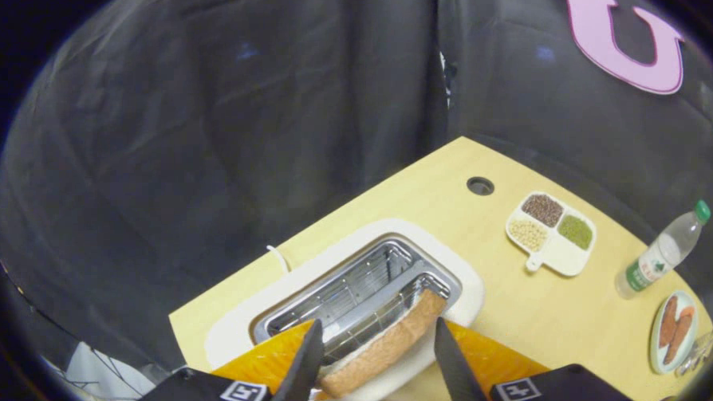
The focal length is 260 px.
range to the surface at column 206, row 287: 67.8 cm
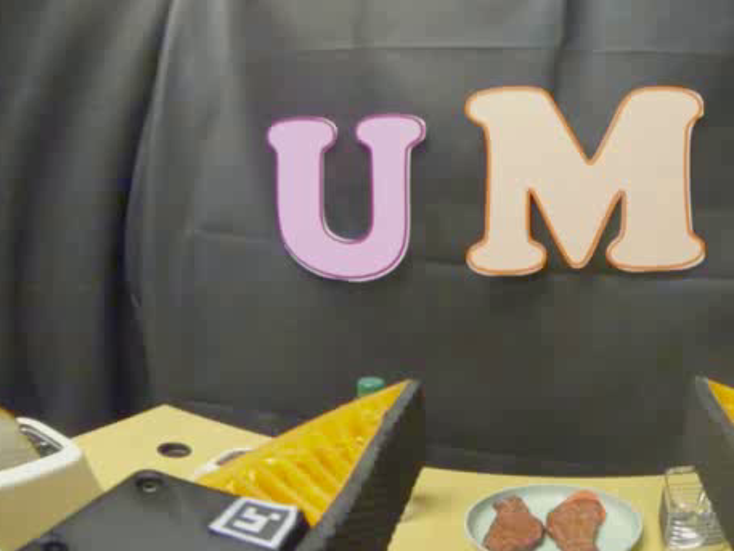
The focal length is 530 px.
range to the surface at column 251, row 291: 94.4 cm
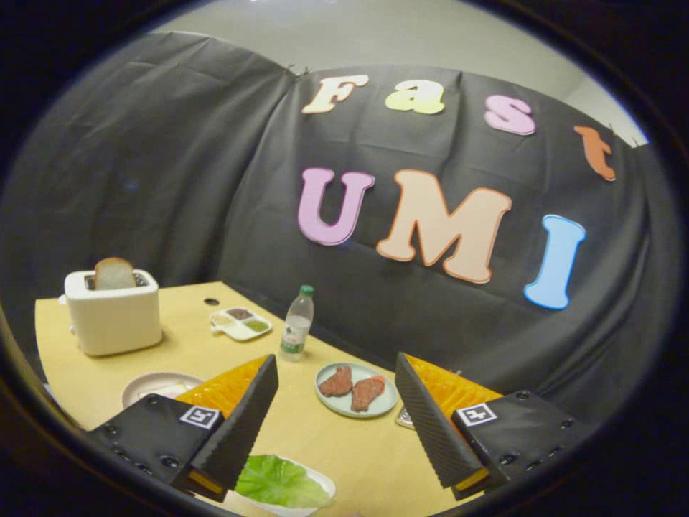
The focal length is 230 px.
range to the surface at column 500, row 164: 50.9 cm
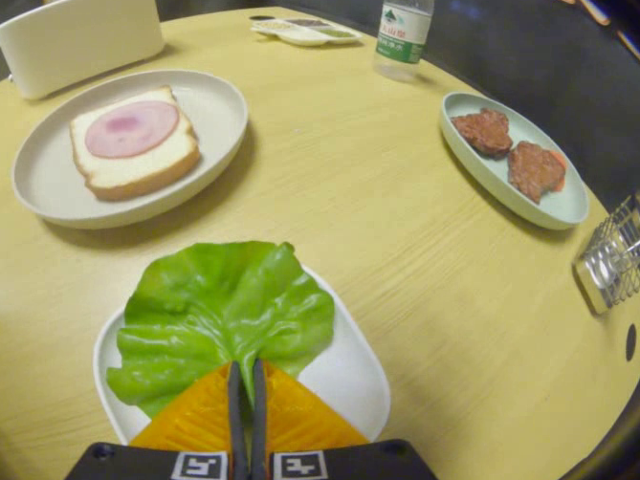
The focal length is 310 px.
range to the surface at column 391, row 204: 24.2 cm
